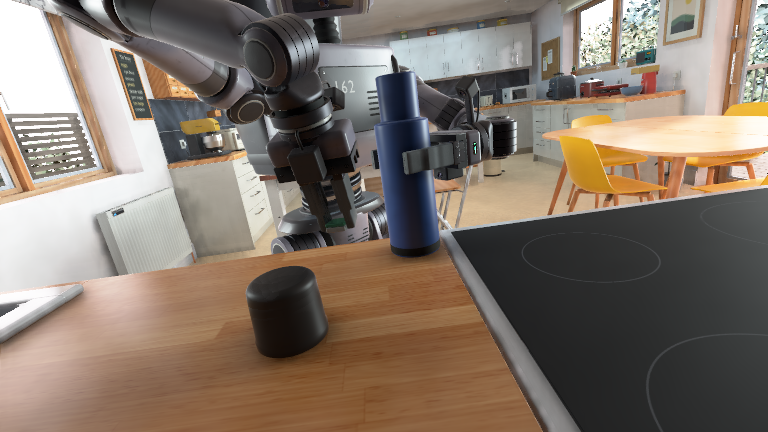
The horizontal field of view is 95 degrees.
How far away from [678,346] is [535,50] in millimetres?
7192

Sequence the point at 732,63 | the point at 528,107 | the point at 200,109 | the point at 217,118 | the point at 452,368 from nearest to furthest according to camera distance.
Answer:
the point at 452,368 < the point at 732,63 < the point at 200,109 < the point at 217,118 < the point at 528,107

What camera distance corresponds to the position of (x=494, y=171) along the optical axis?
5016mm

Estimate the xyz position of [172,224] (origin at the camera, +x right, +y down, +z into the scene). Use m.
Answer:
(-1.768, 0.071, 2.965)

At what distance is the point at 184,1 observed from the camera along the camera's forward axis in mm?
356

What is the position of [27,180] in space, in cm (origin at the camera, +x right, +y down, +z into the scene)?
(-212.9, -21.2, 211.8)

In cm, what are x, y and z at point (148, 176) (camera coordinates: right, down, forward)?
(-192.3, -32.3, 289.7)

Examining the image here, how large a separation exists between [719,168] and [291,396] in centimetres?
454.3

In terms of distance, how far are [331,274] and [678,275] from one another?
0.406m

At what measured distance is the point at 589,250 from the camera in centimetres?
45.5

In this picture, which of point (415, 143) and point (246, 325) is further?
point (415, 143)

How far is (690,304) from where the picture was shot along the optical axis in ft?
1.066

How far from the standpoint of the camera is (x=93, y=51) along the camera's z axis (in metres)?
2.594

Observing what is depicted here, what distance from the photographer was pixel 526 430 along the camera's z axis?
233 mm

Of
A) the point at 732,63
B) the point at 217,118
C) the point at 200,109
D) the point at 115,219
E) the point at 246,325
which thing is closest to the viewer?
the point at 246,325

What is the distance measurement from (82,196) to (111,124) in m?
0.802

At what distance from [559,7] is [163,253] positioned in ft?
20.211

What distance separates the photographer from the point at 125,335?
1.372ft

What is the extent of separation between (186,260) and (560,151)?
4657 millimetres

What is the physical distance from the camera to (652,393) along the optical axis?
9.47 inches

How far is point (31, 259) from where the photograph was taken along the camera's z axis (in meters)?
1.863

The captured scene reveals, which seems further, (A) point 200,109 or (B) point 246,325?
(A) point 200,109

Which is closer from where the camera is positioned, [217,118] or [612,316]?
[612,316]
